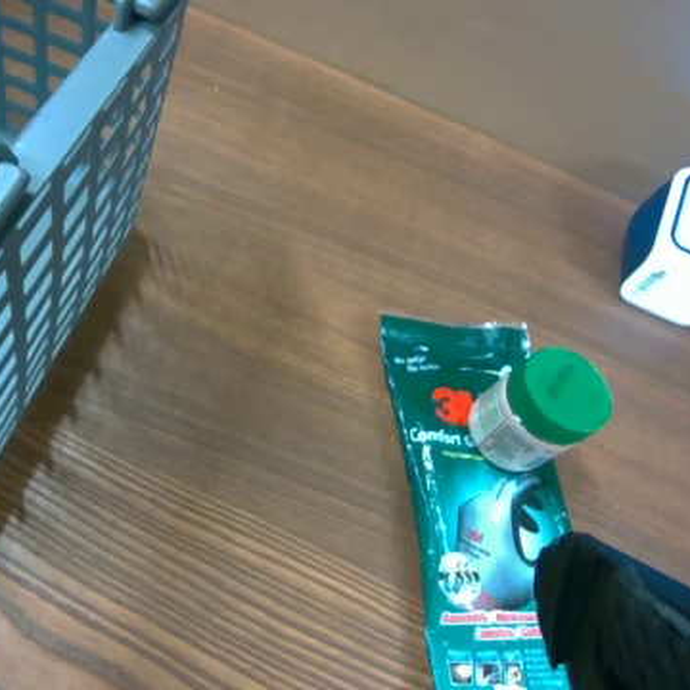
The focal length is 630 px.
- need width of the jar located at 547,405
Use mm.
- Approximately 62 millimeters
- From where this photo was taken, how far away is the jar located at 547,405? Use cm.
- Approximately 41.5 centimeters
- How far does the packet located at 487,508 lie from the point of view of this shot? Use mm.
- Approximately 451 millimeters
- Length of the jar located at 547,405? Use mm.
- Approximately 100 millimeters
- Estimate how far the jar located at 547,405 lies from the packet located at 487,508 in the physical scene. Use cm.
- Approximately 9.1 centimeters
